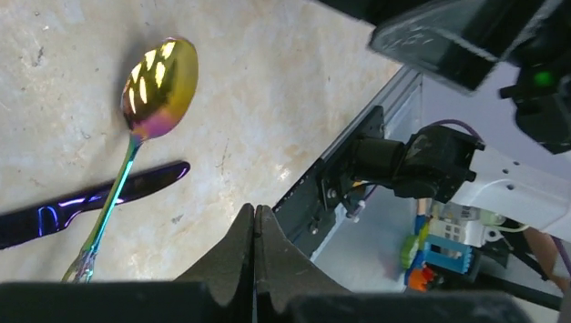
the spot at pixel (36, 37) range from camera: 0.197 m
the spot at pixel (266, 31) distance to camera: 0.361 m
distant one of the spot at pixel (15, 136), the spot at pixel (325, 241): The spot at pixel (325, 241)
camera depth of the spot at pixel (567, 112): 0.324 m
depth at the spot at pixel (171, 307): 0.032 m
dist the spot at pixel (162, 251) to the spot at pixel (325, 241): 0.296 m
